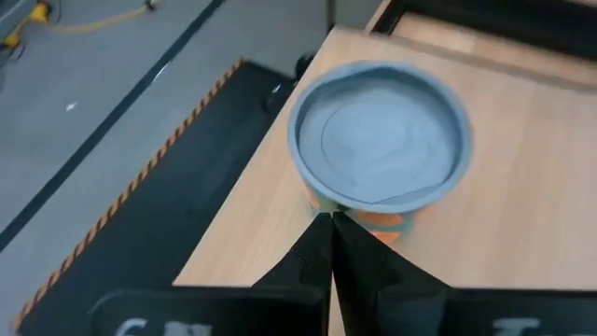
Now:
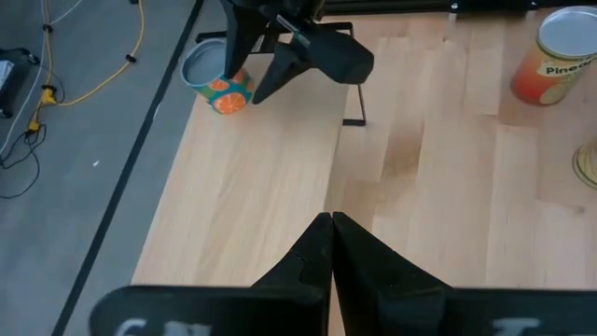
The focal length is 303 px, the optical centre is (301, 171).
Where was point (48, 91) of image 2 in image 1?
[43, 8]
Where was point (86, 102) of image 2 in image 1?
[82, 34]
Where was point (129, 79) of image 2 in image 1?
[140, 27]
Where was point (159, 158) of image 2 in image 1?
[146, 124]
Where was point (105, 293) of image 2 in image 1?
[30, 264]
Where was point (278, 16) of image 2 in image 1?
out of view
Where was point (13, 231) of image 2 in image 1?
out of view
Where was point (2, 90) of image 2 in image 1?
out of view
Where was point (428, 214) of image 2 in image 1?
out of view
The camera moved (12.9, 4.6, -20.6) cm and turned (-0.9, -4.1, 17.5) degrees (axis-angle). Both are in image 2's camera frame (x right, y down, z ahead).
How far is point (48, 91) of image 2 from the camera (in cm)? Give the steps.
Match in image 1: (43, 8)
Lens distortion: small
With the camera's turn undone = (43, 8) rotated by (0.9, 4.1, -17.5) degrees = (42, 90)
Shift in x = 42 - 48 = -6 px, too small to triangulate
Depth by eye ≈ 228.0 cm
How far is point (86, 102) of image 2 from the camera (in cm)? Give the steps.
Match in image 1: (82, 34)
Lens distortion: small
With the camera's turn undone = (82, 34) rotated by (0.9, 4.1, -17.5) degrees = (83, 101)
Shift in x = 83 - 86 = -3 px, too small to triangulate
Depth by eye ≈ 214.1 cm
